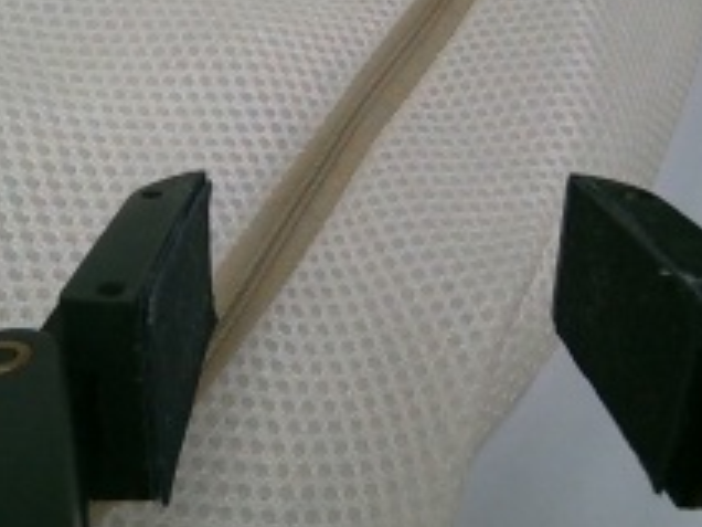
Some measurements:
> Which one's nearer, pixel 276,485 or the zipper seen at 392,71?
pixel 276,485
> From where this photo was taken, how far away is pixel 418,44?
~7.5 inches
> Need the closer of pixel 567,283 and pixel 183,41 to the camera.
pixel 567,283
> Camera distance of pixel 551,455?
~6.8 inches
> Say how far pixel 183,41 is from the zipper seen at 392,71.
~2.1 inches
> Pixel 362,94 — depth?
~7.1 inches
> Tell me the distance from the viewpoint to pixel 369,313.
~6.2 inches
